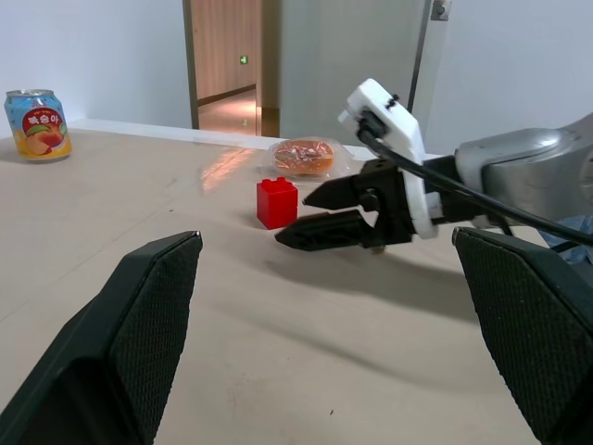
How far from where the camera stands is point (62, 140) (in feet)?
1.691

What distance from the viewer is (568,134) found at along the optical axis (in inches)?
8.47

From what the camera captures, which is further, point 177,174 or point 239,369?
point 177,174

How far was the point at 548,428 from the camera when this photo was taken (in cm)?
6.5

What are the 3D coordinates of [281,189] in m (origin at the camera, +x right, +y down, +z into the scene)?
(-0.015, -0.031, 0.344)

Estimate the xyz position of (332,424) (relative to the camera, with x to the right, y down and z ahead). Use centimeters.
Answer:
(1.7, 9.8, 17.5)

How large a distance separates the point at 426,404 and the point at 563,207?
14.5cm

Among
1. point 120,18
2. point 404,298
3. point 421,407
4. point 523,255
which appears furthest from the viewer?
point 120,18

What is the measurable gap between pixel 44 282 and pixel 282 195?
0.661 ft

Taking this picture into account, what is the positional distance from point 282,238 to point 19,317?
0.187 meters

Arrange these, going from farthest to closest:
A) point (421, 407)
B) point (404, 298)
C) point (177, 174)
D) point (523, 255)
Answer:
point (177, 174) → point (404, 298) → point (421, 407) → point (523, 255)

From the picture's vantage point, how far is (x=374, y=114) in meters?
0.219

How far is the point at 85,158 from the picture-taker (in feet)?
1.768

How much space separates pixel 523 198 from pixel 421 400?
13.4 cm

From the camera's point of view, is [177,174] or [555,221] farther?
[177,174]

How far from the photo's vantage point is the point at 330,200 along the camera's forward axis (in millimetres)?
292

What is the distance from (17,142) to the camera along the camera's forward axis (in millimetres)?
493

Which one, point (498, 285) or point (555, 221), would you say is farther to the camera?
point (555, 221)

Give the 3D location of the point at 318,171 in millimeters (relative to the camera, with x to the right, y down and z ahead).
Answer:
(27, -66, 475)

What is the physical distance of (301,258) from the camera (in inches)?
12.06

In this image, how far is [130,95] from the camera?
33.43 inches

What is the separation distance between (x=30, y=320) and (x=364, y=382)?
0.215 meters

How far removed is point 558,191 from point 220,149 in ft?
1.622
